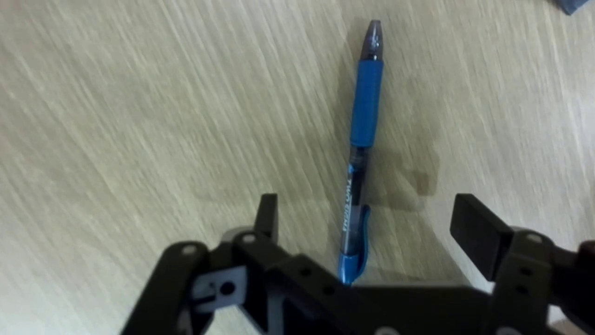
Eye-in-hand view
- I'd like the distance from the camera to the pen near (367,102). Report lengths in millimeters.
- 148 mm
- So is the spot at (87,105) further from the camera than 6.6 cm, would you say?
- Yes
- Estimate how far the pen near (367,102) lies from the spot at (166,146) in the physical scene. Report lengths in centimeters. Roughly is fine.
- 10 cm
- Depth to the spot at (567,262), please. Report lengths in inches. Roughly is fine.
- 4 in
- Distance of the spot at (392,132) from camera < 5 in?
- No
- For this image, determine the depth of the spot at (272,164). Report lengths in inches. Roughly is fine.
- 7 in
